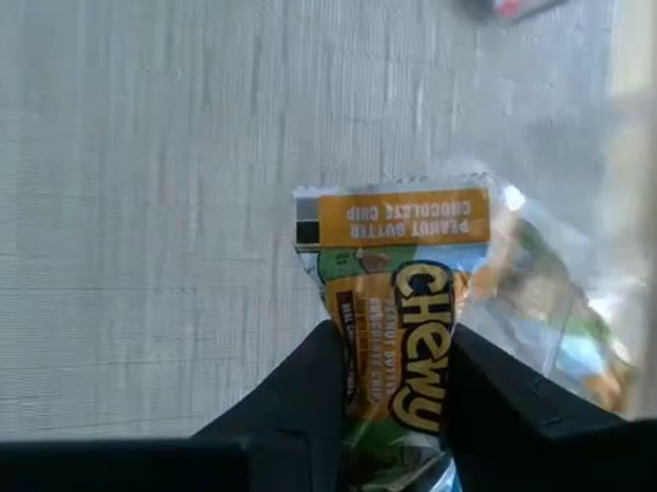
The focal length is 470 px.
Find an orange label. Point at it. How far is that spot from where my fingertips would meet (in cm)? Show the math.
Where the fingertips would meet: pixel (389, 337), depth ≈ 10.9 cm
Orange label: pixel (414, 216), depth ≈ 8.4 cm
Forward = object depth - fingertip depth = 8.4 - 10.9 = -2.5 cm
Right of the fingertips ≈ 0.2 cm
Down from the fingertips ≈ -2.6 cm
Total distance = √(forward² + right² + down²) = √((-2.5)² + 0.2² + (-2.6)²) = 3.6 cm
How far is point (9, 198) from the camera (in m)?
0.17
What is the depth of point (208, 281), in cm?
19.3
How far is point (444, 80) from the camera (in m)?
0.23
